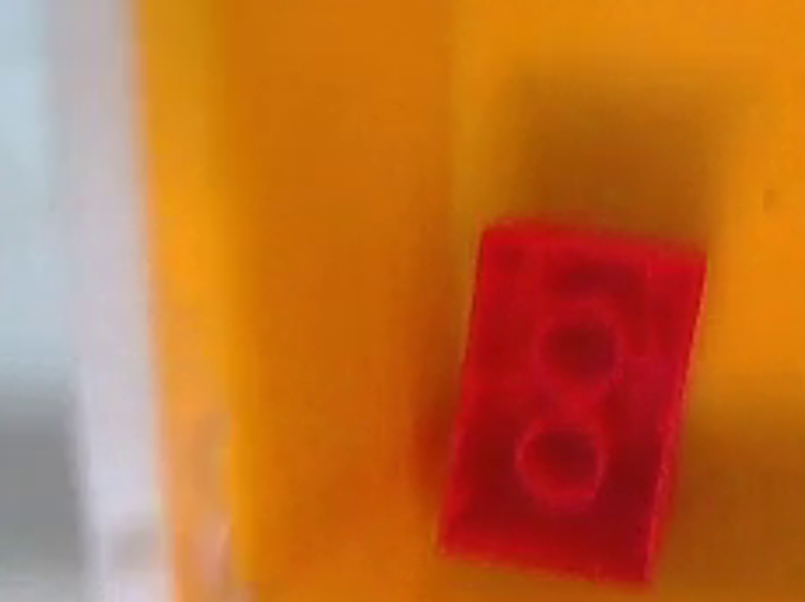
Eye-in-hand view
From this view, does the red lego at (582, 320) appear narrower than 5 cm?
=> Yep
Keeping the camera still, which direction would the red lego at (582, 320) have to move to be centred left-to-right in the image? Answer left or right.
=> Left
